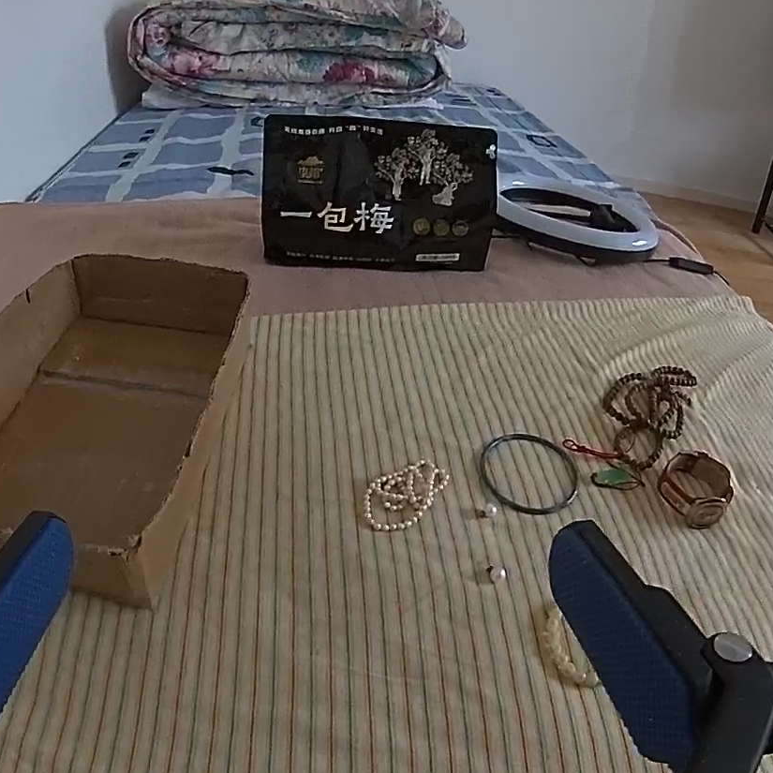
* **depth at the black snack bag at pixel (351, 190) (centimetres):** 55.0
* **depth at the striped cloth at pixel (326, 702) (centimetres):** 24.6
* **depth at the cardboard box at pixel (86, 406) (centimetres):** 39.9
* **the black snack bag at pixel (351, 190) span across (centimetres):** 14.7
